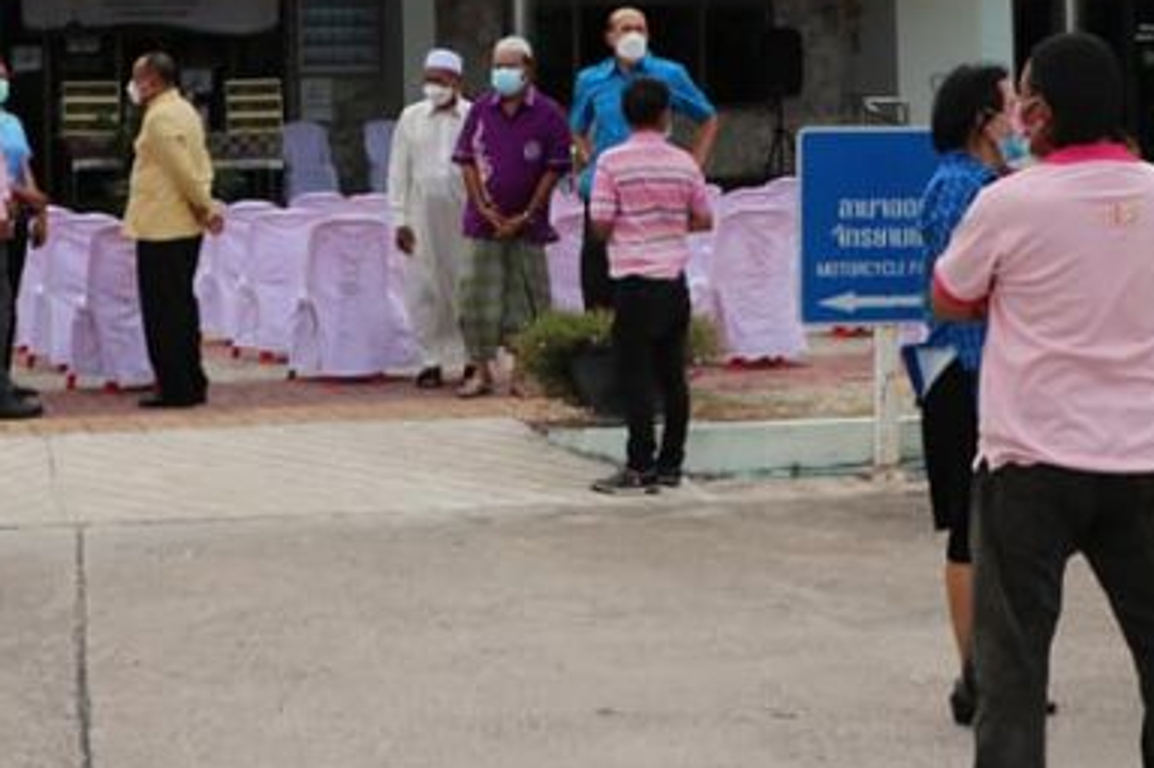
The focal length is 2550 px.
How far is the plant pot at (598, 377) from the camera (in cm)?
961.7
